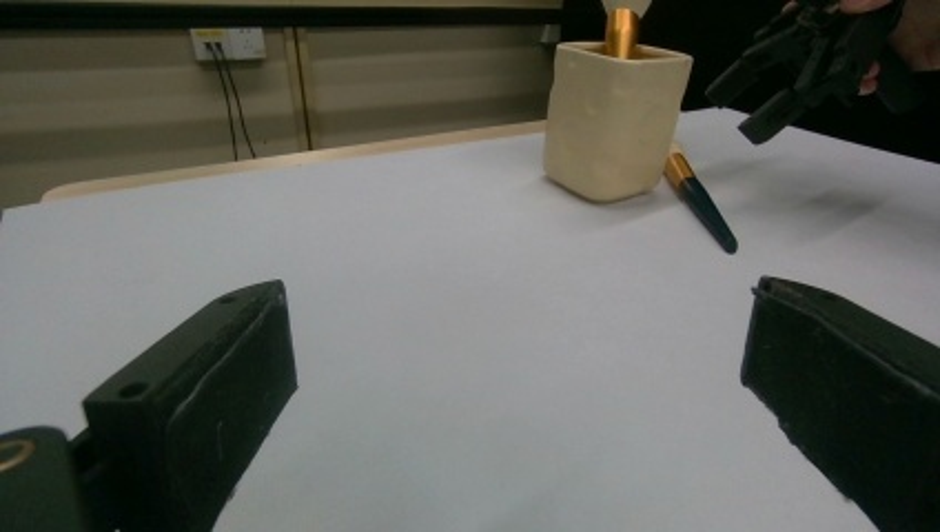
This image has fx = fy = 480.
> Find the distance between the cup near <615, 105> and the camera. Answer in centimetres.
33.9
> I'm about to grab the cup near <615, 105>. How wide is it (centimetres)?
9.5
